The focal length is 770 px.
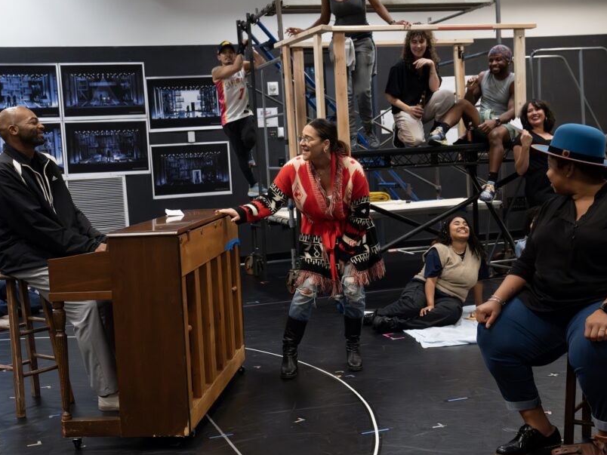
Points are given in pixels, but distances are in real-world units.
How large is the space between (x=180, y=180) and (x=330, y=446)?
7.32m

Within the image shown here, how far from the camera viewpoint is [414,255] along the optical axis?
10.6 meters

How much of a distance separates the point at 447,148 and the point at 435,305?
1705 millimetres

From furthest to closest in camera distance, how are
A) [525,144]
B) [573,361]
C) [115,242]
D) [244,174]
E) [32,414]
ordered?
1. [244,174]
2. [525,144]
3. [32,414]
4. [115,242]
5. [573,361]

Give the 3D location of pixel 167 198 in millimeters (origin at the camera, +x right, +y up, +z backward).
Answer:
(-1856, 403, -10583)

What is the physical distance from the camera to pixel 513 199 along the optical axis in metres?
7.90

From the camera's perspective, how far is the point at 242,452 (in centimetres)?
369

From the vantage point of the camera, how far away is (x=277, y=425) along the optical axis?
404cm

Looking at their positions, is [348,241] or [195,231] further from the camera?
[348,241]

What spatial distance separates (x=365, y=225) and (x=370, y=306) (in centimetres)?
232

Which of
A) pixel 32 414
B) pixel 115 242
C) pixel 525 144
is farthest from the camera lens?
pixel 525 144

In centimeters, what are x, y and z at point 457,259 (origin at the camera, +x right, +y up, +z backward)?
(125, -27, -629)

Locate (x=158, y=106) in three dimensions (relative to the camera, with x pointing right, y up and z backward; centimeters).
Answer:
(-196, 164, -1048)

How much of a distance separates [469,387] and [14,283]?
8.91 ft

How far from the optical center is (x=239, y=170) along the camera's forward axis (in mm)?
10740

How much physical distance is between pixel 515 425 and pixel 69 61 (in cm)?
819

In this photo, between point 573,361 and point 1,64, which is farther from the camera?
point 1,64

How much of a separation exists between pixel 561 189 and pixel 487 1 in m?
5.75

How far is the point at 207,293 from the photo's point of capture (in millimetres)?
4285

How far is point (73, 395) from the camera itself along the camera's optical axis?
4749mm

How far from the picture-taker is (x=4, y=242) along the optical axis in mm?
4348

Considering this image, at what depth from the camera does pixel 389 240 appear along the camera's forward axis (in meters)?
11.2

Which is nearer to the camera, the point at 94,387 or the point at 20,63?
the point at 94,387
